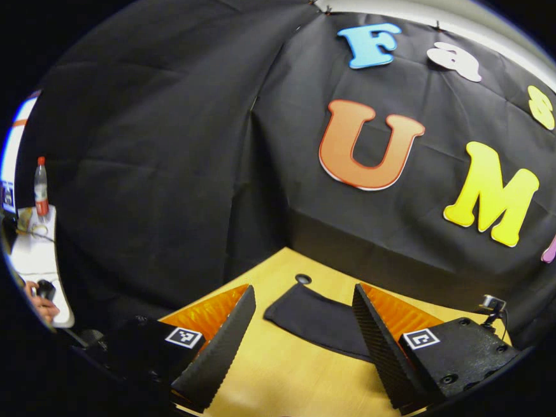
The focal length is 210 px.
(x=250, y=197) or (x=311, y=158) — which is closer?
(x=311, y=158)

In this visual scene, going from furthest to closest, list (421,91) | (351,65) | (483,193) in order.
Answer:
(351,65)
(421,91)
(483,193)

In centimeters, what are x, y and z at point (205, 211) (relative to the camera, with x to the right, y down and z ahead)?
(-25.9, 1.3, 69.1)

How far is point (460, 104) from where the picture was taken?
13.84 inches

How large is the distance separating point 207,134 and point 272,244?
0.505 meters

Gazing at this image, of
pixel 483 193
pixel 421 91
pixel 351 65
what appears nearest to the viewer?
pixel 483 193

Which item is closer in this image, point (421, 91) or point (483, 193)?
point (483, 193)

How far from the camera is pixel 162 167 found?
55.5 cm

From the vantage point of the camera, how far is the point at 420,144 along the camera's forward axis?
45.2 cm

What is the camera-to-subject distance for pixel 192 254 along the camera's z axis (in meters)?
0.706

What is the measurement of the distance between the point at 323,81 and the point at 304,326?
844 millimetres

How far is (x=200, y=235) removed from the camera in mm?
706

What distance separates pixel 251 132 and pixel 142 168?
402 millimetres

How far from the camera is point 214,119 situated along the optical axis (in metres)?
0.594

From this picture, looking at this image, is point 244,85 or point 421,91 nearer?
point 421,91

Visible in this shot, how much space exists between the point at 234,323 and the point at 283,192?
589 mm

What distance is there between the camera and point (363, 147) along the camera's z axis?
54.1 cm

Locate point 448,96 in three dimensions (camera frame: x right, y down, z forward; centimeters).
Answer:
(51.3, -40.9, 37.3)

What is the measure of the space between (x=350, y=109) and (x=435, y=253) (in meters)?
0.573

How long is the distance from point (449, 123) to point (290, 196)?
0.582 m

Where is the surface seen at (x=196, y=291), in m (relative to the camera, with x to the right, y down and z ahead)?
(-0.357, 0.391, 0.751)

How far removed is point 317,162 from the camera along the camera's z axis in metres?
0.613

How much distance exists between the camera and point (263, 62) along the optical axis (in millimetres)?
588
